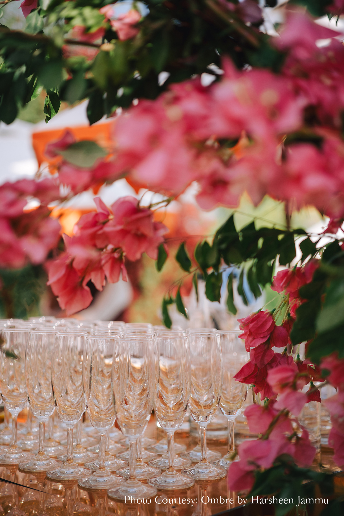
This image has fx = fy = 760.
Which of the glass stem at (132, 460) and the green leaf at (83, 153) is at the greater distance from the camera?
glass stem
Estimate depth: the champagne flute at (133, 402). I need it in metres.
0.987
Check which of point (288, 390) and point (284, 318) is farther from the camera.
point (284, 318)
How far away does the glass foot base at (132, 491) sit from the point where this was shot? I need it in metres.
0.946
depth from camera for point (212, 173)
I need it in metres.
0.588
